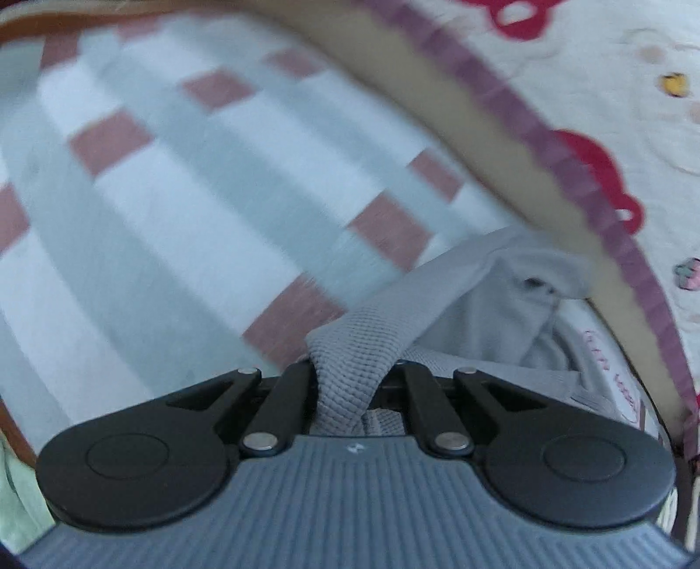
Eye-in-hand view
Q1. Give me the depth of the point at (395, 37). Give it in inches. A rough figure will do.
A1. Around 15 inches.

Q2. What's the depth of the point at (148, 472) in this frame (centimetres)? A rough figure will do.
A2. Around 4 centimetres.

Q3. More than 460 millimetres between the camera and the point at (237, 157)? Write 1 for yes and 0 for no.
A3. 0

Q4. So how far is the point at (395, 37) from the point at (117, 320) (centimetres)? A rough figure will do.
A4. Around 46 centimetres.

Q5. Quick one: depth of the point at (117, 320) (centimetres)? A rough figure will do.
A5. Around 17 centimetres.

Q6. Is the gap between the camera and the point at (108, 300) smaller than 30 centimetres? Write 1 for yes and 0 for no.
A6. 1

